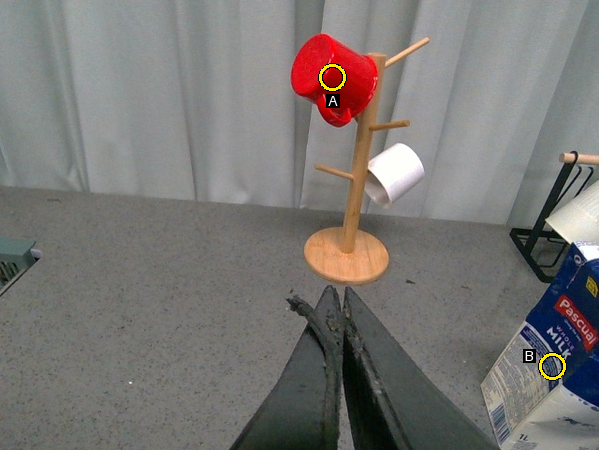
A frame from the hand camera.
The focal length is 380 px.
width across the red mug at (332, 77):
9.3 cm
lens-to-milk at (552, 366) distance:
30.8 cm
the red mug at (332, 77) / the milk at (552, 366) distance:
32.8 cm
